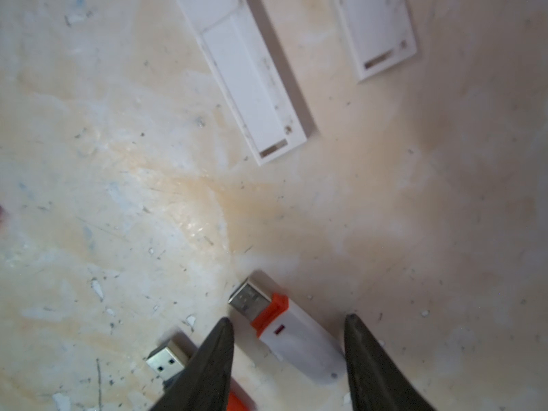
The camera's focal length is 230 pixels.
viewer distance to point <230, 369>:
82 millimetres
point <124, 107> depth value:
81 millimetres
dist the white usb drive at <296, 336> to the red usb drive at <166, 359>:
55 millimetres
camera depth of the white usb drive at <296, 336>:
94 millimetres
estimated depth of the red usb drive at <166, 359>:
100 millimetres
